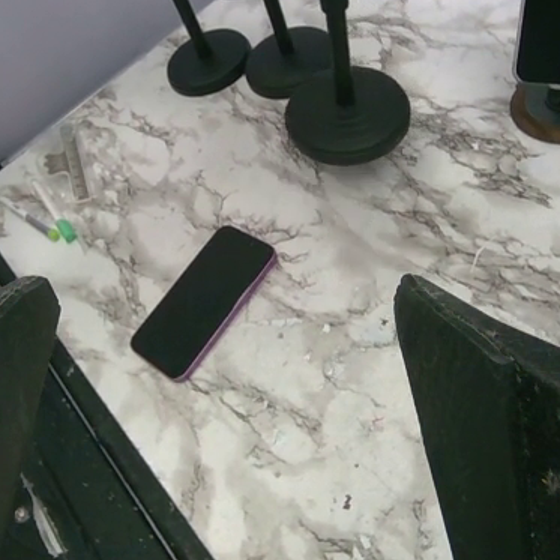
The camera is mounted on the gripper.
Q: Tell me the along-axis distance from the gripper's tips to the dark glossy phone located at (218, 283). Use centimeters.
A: about 21.5 centimeters
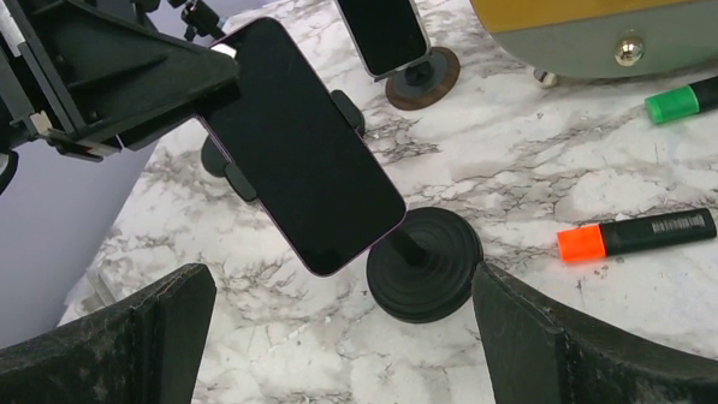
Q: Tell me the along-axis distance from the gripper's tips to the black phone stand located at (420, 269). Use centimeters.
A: about 15.8 centimeters
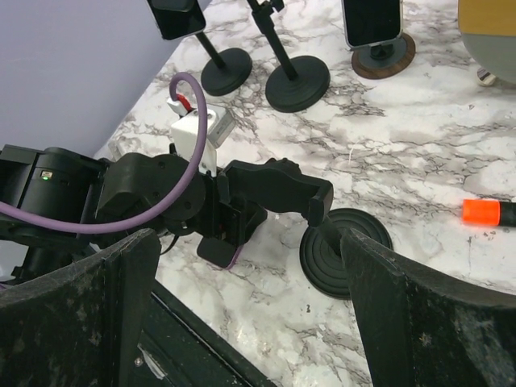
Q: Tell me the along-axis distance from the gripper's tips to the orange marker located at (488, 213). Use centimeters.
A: about 11.6 centimeters
